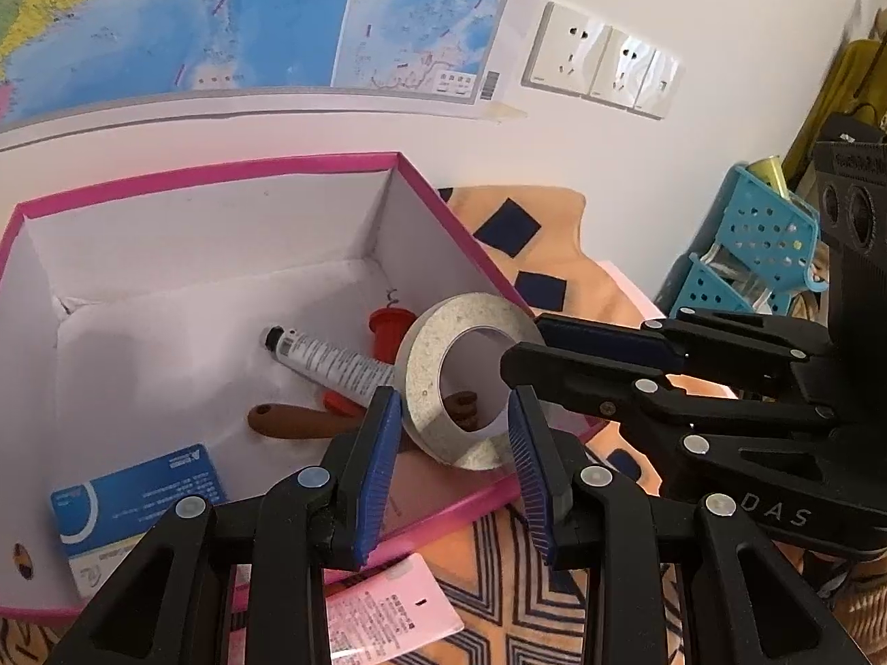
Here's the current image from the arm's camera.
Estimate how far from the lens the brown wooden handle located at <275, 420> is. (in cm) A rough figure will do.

22

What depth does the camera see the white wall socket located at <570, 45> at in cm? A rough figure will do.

34

